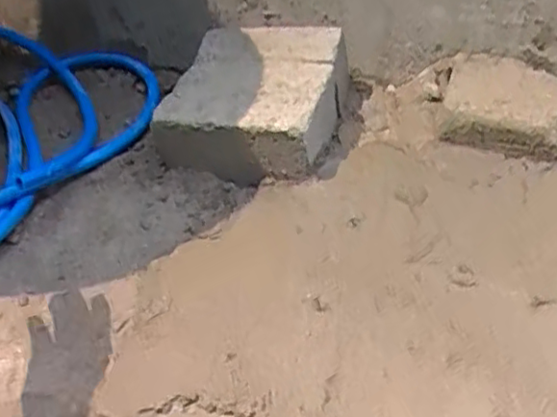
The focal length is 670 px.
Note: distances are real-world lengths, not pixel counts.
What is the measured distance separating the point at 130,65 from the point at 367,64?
0.359 metres

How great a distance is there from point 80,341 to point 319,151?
36.4 cm

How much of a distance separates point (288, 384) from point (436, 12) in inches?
20.61

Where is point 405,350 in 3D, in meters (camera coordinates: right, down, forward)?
(0.121, 0.136, 0.646)

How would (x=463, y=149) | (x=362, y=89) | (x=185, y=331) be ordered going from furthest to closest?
(x=362, y=89)
(x=463, y=149)
(x=185, y=331)

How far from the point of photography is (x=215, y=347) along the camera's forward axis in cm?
66.9

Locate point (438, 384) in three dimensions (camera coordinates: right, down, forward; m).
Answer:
(0.145, 0.160, 0.613)

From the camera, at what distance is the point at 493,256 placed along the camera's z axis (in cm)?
72.0

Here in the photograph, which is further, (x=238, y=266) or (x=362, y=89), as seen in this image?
(x=362, y=89)

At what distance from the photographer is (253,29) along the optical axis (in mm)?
927

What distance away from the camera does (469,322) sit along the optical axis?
0.659 meters

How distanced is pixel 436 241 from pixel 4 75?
79.1cm

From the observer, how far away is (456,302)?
2.237 feet

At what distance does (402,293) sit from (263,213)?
0.198m

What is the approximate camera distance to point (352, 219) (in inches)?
30.56

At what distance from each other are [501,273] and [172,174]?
0.414 meters

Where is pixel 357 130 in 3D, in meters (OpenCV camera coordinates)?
(0.105, -0.104, 0.898)

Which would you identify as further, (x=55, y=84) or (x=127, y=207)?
(x=55, y=84)

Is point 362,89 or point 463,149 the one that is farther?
point 362,89

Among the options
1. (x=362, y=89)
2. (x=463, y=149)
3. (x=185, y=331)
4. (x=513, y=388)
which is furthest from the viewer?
(x=362, y=89)

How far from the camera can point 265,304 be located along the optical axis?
2.301ft

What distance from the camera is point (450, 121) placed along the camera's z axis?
2.741ft

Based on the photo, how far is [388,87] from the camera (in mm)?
949
